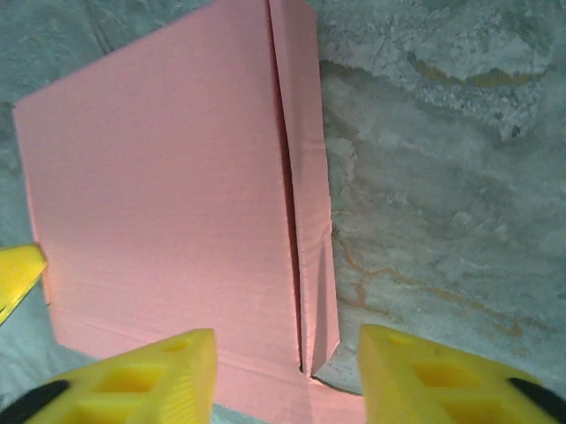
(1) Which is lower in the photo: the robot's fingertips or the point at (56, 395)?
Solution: the point at (56, 395)
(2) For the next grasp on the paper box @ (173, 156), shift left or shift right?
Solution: left
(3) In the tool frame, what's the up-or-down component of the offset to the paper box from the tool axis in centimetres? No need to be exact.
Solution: 3 up
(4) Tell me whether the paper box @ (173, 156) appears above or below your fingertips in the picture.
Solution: above
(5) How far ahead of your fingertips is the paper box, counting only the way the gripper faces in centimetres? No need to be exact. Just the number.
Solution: 7
